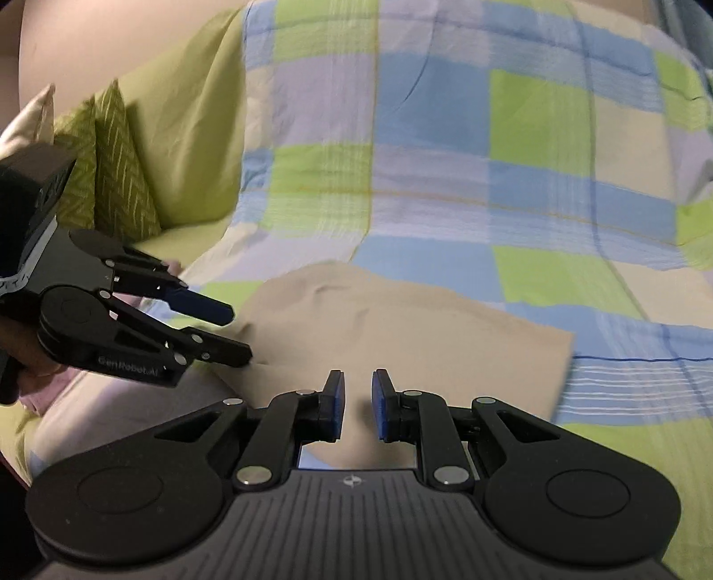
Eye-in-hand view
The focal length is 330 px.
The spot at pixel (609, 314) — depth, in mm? Depth: 288 mm.
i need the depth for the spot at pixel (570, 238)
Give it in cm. That's 45.3 cm.
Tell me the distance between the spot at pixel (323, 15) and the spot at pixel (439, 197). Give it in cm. approx 36.3 cm
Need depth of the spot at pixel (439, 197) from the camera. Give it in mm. 495 mm or so.
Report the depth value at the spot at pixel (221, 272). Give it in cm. Its depth is about 43.8 cm.
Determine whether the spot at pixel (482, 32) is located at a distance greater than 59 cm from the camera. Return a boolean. False
